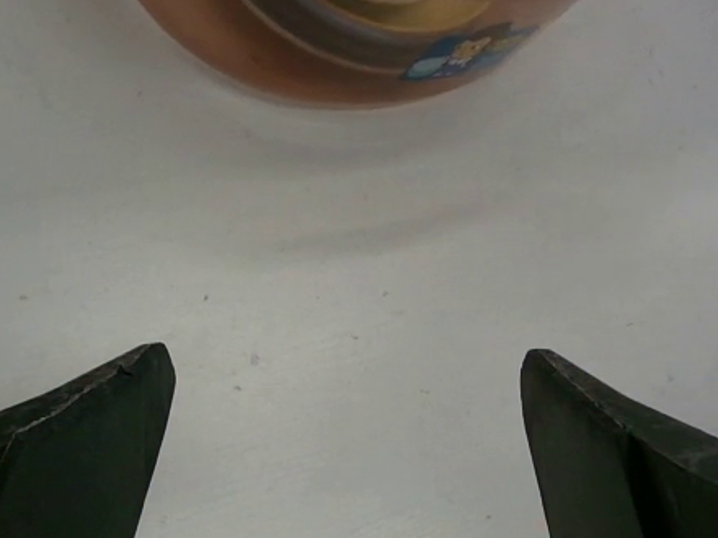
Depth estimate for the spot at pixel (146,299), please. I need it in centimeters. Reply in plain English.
The spot at pixel (146,299) sits 35.9 cm from the camera.

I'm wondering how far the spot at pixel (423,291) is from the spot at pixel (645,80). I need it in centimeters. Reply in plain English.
The segment joining the spot at pixel (645,80) and the spot at pixel (423,291) has a length of 35.4 cm.

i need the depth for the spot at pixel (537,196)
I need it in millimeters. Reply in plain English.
Looking through the camera, the spot at pixel (537,196) is about 505 mm away.

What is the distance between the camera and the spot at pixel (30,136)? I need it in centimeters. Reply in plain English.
From the viewpoint of this photo, the spot at pixel (30,136) is 36.6 cm away.

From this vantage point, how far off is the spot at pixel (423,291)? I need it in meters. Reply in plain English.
In this image, the depth of the spot at pixel (423,291) is roughly 0.433 m.

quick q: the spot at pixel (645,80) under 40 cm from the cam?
No

